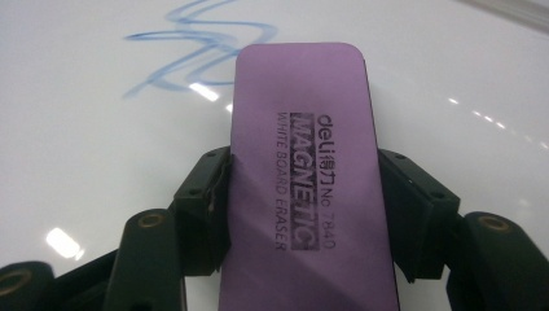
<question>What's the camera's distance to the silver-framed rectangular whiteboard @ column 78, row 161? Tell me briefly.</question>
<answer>The silver-framed rectangular whiteboard @ column 78, row 161 has a depth from the camera of 12.7 cm.</answer>
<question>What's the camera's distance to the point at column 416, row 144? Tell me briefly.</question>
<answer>The point at column 416, row 144 has a depth from the camera of 12.7 cm.</answer>
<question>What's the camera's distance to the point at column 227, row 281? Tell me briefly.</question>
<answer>The point at column 227, row 281 has a depth from the camera of 7.8 cm.</answer>
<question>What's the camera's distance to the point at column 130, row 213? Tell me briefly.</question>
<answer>The point at column 130, row 213 has a depth from the camera of 11.8 cm.</answer>
